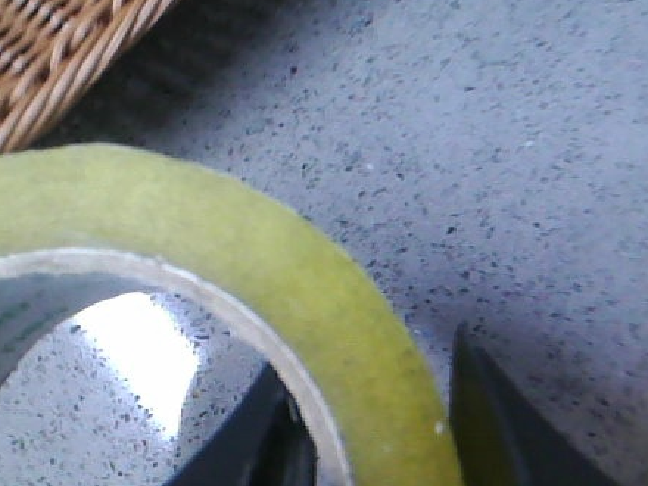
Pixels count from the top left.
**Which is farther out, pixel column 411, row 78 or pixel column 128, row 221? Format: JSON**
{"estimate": "pixel column 411, row 78"}

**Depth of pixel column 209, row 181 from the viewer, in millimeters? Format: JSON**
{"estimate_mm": 110}

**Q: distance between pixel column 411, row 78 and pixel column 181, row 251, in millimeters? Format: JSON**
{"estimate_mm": 176}

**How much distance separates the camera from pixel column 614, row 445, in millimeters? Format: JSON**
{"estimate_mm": 232}

